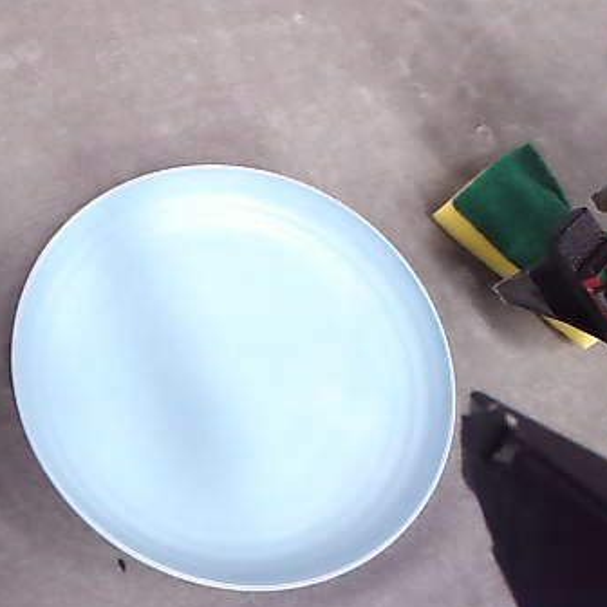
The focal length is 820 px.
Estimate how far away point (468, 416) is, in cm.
10.1
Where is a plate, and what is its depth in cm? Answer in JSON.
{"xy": [233, 374], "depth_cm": 38.6}
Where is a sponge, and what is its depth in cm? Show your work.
Pixel: (506, 214)
Opposite edges: (471, 252), (554, 177)
Size in pixels = sqrt((554 - 471)^2 + (252 - 177)^2) = 112 px
Real size ≈ 6.1 cm
Depth = focal length * real size / size in pixels = 820 * 6.1 / 112 = 44.7 cm
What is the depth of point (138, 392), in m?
0.372
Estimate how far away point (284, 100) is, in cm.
48.7
